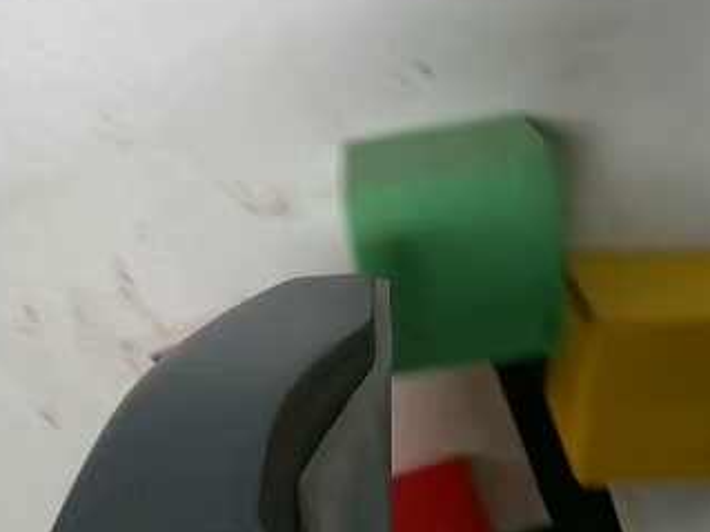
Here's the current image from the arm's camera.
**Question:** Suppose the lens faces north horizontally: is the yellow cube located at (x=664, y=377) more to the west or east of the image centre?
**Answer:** east

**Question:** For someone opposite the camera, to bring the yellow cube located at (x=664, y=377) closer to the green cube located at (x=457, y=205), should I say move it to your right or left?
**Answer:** right

